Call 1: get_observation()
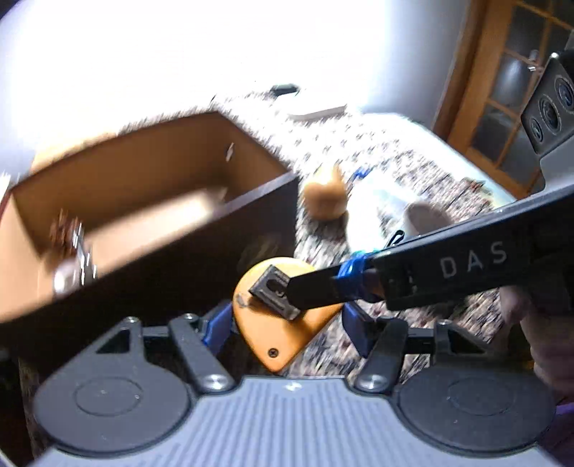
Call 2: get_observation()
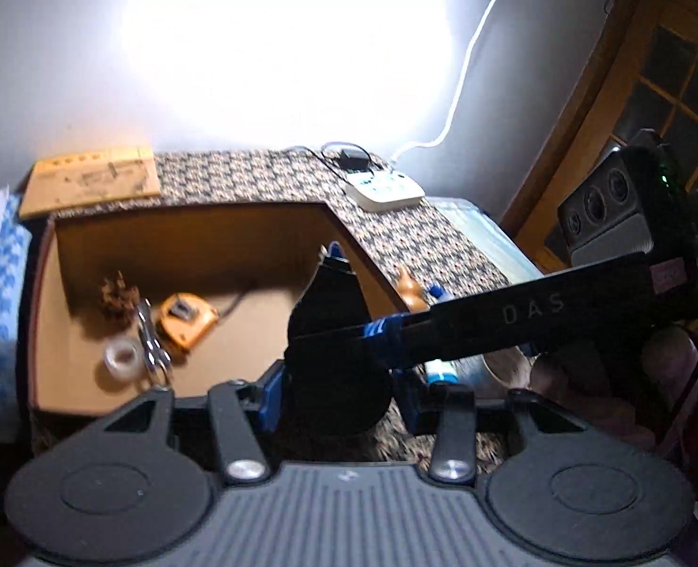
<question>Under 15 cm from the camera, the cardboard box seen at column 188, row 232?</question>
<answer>No</answer>
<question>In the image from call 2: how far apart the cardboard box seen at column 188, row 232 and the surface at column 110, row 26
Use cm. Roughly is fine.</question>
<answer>Approx. 43 cm</answer>
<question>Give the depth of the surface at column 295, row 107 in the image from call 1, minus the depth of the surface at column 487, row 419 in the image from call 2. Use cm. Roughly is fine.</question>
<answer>42 cm</answer>
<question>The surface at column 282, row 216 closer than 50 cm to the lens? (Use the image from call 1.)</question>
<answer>Yes</answer>
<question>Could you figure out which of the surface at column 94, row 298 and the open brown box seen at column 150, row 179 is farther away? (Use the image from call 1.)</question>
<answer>The open brown box seen at column 150, row 179</answer>
